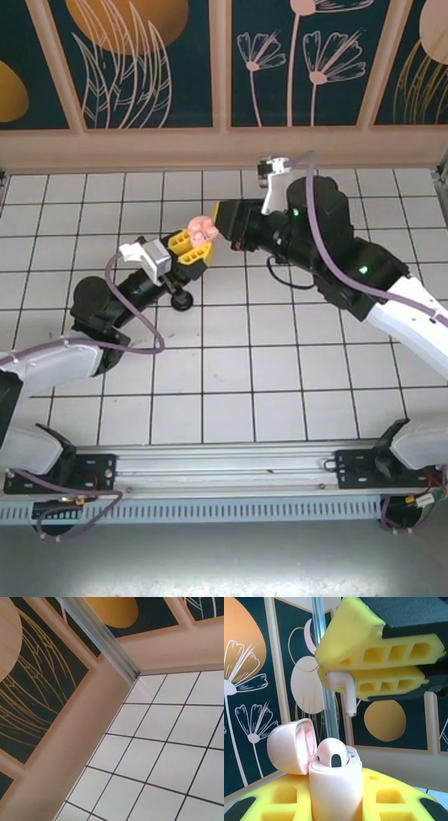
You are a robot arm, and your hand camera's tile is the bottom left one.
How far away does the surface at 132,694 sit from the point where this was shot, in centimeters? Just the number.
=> 82.9
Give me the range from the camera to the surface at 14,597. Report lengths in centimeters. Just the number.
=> 70.0
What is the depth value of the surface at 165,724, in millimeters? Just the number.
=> 674
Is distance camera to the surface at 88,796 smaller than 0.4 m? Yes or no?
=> no
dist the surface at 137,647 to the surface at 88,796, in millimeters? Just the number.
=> 418
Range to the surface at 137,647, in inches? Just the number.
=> 32.7
